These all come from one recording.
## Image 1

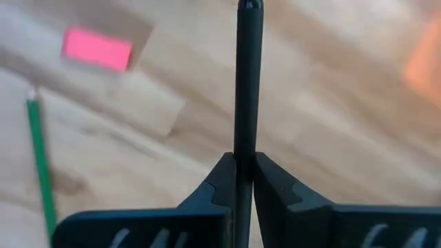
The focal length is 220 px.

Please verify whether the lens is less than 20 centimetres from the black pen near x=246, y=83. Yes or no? yes
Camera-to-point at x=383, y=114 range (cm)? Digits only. 22.5
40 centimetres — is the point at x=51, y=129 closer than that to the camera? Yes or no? yes
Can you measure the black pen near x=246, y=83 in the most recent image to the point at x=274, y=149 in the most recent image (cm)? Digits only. 13.2
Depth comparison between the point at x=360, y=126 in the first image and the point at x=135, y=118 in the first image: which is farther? point at x=360, y=126 in the first image
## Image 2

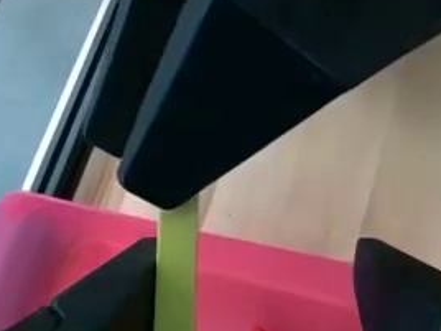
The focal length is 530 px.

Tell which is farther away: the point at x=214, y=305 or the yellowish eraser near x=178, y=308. point at x=214, y=305
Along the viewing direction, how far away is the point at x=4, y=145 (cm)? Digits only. 163.4
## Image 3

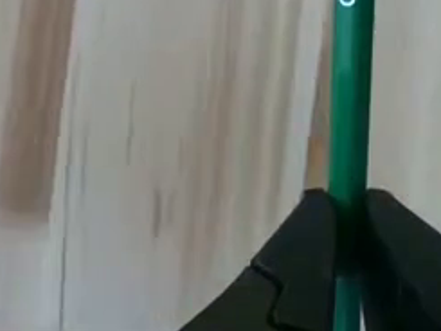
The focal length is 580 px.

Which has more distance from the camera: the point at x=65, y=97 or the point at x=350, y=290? point at x=65, y=97
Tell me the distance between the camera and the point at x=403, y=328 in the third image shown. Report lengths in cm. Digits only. 7.1
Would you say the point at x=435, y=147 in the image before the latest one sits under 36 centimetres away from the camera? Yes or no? yes
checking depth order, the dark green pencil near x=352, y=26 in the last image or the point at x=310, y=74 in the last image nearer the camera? dark green pencil near x=352, y=26 in the last image
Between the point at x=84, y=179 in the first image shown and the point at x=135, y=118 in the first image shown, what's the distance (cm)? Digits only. 6.7
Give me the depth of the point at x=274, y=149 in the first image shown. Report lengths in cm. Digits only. 21.0
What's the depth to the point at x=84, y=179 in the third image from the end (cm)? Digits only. 18.5
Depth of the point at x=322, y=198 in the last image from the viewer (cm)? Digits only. 10.0
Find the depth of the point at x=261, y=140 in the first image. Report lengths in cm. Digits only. 20.7
